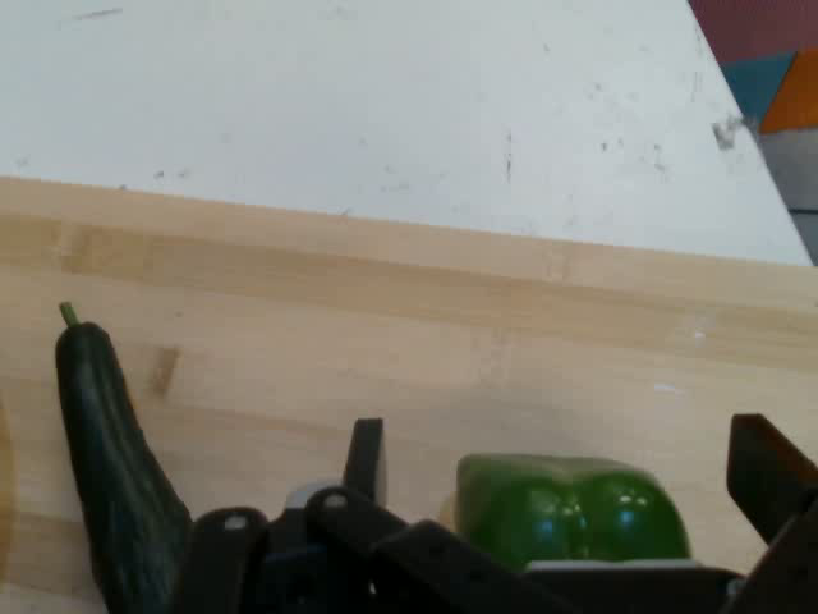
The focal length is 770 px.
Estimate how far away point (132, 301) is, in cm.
31.3
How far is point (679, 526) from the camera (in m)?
0.180
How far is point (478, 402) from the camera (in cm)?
28.1
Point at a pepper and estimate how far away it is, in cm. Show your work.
Pixel: (569, 511)
Endpoints: (455, 511), (678, 511)
Size in pixels = 678 - 455 = 223 px
Physical size ≈ 5.6 cm
Depth = focal length * physical size / size in pixels = 770 * 5.6 / 223 = 19.3 cm
